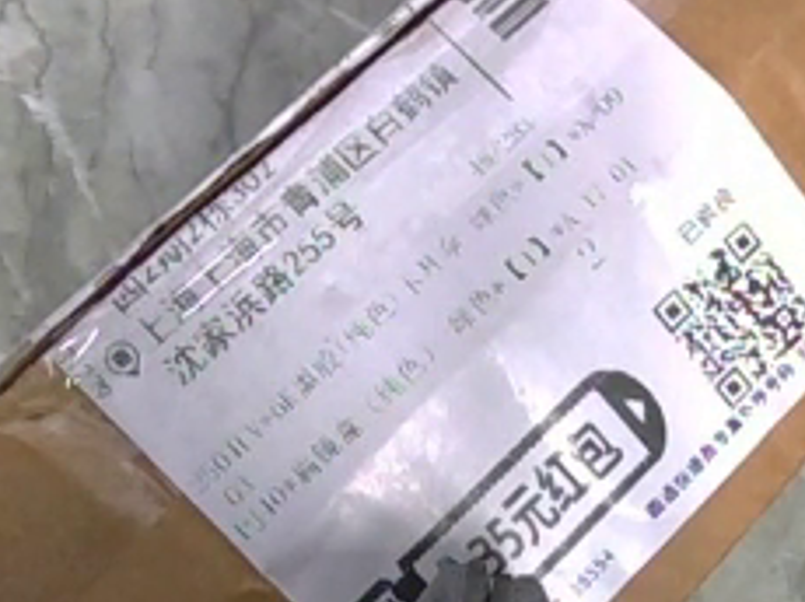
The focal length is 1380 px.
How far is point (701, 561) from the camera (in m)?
0.161
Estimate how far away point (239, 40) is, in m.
0.221
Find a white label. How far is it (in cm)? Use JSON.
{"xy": [505, 309], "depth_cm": 15.2}
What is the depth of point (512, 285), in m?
0.152
